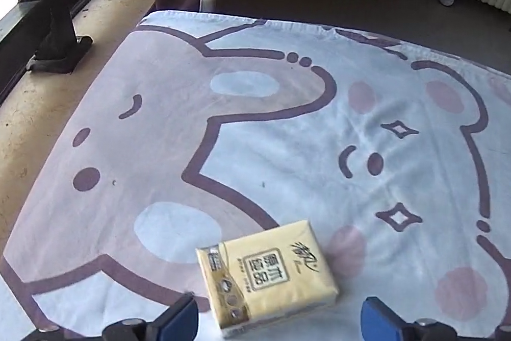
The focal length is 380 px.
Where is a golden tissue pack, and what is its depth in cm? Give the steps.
Pixel: (273, 275)
Endpoints: (209, 294), (324, 257)
Span in the image = sqrt((324 - 209)^2 + (294 - 257)^2) = 121 px
Actual span ≈ 7.2 cm
Depth = focal length * actual span / span in the image = 380 * 7.2 / 121 = 22.6 cm
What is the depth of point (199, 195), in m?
0.277
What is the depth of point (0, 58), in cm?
29.5
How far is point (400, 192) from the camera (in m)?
0.296
